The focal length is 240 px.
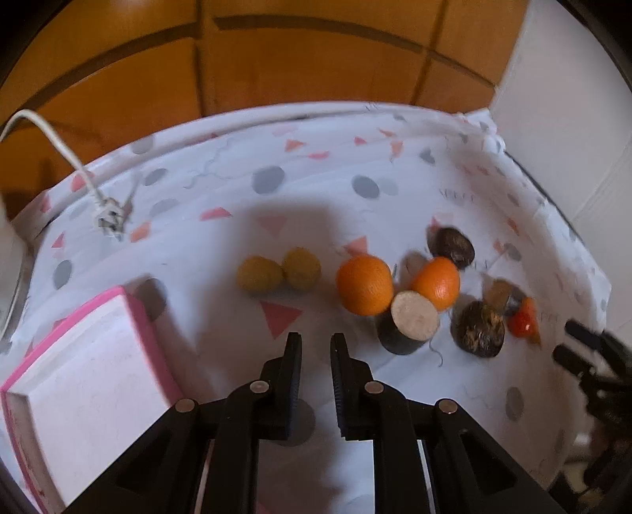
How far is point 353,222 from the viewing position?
0.683ft

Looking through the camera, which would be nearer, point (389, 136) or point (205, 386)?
point (205, 386)

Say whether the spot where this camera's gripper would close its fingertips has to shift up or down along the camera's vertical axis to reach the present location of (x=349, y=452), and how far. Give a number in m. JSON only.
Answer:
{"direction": "down", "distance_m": 0.066}

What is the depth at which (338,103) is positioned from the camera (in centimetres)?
30.6

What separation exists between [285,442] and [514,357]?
20.4 cm

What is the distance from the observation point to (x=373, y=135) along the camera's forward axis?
1.010 ft

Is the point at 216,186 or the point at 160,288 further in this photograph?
the point at 216,186

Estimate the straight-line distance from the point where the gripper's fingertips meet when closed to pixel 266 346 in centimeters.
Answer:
3.1

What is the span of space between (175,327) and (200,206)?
9.9cm

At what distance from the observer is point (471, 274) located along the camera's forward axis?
19.9cm

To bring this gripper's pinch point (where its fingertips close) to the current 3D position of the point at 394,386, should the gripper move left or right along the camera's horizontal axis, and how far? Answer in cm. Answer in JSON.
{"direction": "right", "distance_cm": 5.1}

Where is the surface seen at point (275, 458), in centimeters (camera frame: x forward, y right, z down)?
(10.4, -2.1, 10.0)

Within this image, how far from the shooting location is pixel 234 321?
0.144 metres

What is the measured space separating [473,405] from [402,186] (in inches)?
9.08

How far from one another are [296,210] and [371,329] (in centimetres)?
11.5

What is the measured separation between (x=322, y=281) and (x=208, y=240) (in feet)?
0.291

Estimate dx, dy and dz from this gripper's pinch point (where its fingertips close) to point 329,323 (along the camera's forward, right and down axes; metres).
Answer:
(0.024, 0.010, -0.004)

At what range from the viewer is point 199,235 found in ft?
0.544

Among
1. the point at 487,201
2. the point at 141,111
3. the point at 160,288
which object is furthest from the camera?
the point at 487,201

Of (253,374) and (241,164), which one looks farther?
(241,164)

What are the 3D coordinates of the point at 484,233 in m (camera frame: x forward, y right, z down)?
(0.237, 0.205, -0.050)

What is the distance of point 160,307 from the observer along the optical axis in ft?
0.454

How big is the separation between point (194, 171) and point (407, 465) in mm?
276

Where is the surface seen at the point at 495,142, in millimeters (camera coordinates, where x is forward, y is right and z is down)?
(399, 443, -323)

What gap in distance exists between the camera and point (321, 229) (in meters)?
0.197

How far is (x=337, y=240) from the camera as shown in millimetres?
194

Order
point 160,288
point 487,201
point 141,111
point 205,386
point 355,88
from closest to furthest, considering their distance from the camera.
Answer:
point 205,386 → point 160,288 → point 141,111 → point 487,201 → point 355,88
